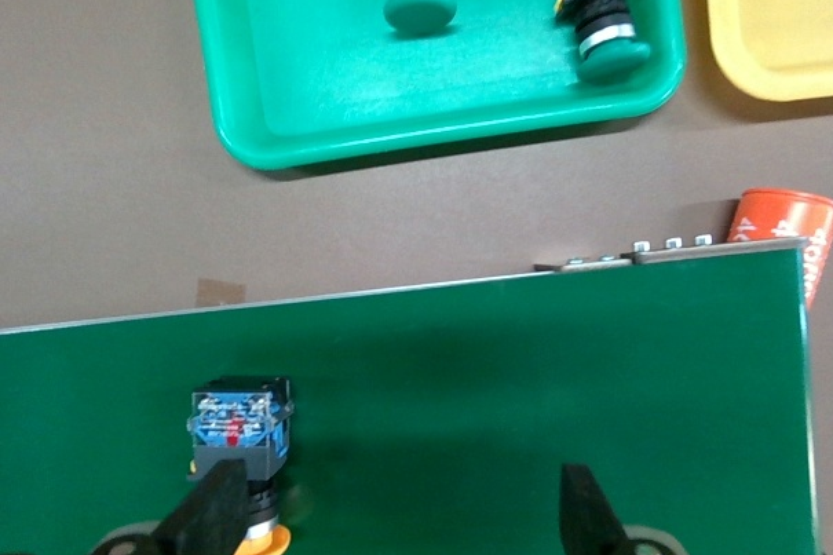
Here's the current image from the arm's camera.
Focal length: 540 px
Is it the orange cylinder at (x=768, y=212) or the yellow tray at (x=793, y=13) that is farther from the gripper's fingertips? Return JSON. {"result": "yellow tray"}
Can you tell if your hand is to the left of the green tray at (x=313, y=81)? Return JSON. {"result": false}
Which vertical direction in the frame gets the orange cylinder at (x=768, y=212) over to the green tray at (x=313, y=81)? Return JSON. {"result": "up"}
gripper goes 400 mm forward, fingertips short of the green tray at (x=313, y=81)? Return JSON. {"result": false}
